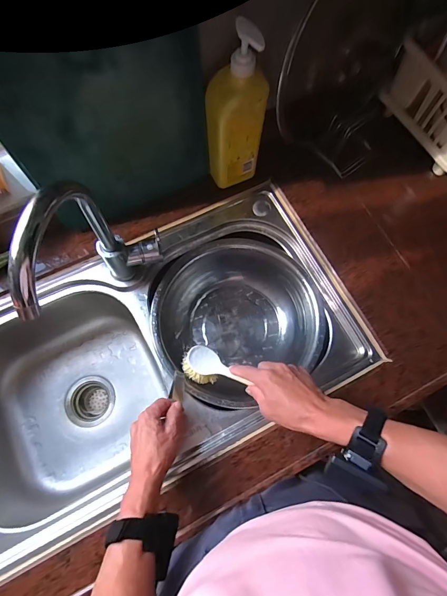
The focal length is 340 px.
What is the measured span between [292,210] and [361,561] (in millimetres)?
570

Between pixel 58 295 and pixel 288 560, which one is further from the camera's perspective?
pixel 58 295

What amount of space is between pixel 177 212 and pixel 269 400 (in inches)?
16.22

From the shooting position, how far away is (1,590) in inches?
18.67

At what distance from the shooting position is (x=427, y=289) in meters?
0.637

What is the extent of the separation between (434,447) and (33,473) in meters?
0.736

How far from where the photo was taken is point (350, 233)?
26.75 inches

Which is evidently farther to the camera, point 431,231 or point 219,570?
point 431,231

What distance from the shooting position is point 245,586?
0.279 metres

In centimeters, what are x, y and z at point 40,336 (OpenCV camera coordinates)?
(-41.3, 8.6, 76.8)

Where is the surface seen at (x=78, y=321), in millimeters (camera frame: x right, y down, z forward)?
(-338, 55, 792)

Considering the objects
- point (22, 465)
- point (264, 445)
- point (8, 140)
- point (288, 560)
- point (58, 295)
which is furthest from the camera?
point (22, 465)

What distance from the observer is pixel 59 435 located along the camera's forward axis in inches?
29.34

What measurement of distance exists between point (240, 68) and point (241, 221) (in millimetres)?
274

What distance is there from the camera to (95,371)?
78.6cm

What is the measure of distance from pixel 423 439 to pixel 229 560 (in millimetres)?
234

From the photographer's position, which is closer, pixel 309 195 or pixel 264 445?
pixel 264 445

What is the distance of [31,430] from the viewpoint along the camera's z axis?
2.431ft

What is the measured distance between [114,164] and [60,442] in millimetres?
591

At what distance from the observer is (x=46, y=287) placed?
2.042 feet

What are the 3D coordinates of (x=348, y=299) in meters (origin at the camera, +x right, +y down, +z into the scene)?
(0.233, 0.003, 0.632)

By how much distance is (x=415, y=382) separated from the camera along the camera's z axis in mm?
578

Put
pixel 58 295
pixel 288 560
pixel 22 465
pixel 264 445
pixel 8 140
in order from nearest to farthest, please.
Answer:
pixel 288 560, pixel 8 140, pixel 264 445, pixel 58 295, pixel 22 465
